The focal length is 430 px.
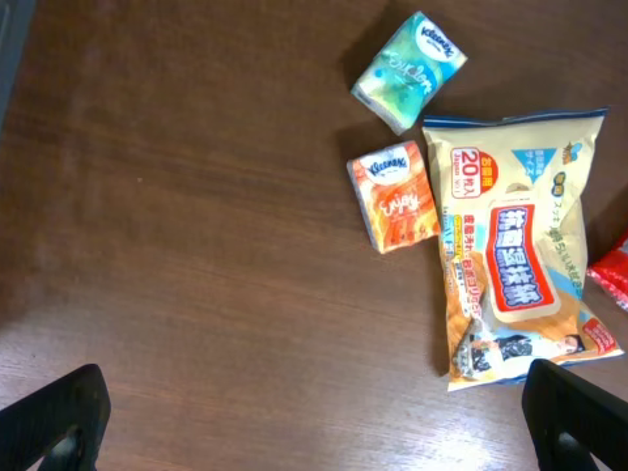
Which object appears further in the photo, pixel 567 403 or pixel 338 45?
pixel 338 45

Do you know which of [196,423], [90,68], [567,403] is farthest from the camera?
[196,423]

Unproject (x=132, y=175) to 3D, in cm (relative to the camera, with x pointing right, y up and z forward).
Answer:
(-13.8, 4.5, 32.4)

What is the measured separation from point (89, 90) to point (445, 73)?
0.264 m

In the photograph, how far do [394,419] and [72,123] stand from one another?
34.9cm

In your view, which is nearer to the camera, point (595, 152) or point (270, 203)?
point (270, 203)

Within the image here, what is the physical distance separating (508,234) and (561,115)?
100 mm

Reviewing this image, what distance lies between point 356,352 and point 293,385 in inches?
2.29

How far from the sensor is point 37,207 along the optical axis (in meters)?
0.319

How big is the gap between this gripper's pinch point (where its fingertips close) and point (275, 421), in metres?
0.284

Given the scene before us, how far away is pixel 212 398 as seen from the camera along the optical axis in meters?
0.343

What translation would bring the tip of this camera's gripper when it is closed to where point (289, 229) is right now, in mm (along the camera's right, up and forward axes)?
(-20, 38, 244)

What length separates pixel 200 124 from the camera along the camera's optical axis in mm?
326

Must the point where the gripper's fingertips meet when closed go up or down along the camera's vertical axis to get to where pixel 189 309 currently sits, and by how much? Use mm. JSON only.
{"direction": "down", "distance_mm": 24}

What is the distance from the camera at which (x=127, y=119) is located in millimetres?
320

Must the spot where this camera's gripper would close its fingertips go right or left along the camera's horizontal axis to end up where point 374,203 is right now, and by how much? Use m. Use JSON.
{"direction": "right", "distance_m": 0.044}

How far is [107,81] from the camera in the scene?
0.317 m

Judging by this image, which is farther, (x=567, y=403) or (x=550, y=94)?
(x=550, y=94)

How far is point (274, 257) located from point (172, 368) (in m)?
0.120

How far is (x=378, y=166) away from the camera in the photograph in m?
0.308

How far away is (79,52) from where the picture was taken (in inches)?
12.34

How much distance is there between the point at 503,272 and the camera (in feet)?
1.075

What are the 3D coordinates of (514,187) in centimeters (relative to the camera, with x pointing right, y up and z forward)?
(15.4, 3.6, 32.2)

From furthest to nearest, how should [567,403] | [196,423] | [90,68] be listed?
[196,423] → [90,68] → [567,403]

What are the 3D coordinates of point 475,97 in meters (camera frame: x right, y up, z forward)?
(0.133, 0.113, 0.346)

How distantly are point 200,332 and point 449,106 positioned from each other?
0.271 m

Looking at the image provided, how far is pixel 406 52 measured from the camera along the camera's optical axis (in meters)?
0.306
